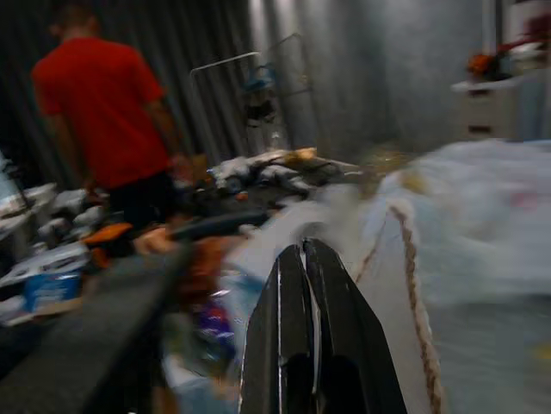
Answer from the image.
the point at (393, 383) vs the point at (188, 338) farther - the point at (188, 338)
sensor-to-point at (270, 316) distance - 7.5cm
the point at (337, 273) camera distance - 8.6cm
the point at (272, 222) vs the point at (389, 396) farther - the point at (272, 222)
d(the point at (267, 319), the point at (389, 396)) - 2.7cm
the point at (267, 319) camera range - 7.6cm
